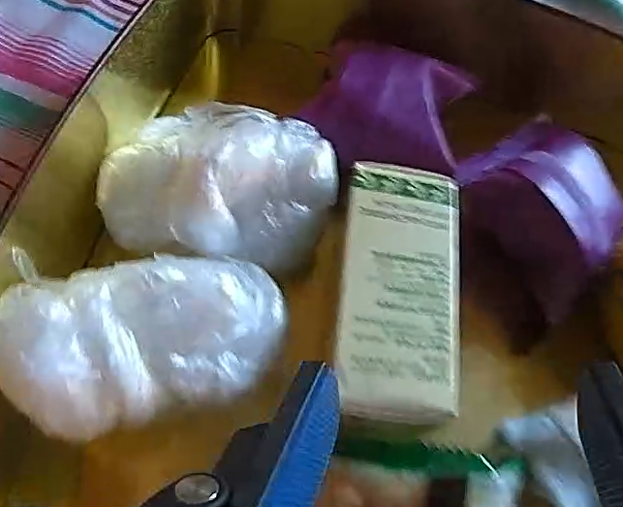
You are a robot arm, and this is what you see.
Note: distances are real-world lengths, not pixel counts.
- range pixel (136, 60) to pixel (325, 203): 7.1cm
- pixel (553, 211) camera depth: 16.0cm
- distance from camera to pixel (421, 224): 15.9cm
- less depth (pixel (150, 79) vs pixel (353, 346)): Pixel (353, 346)
- pixel (46, 297) depth: 12.7cm
- pixel (325, 203) depth value: 17.0cm
- depth of pixel (136, 60): 16.6cm
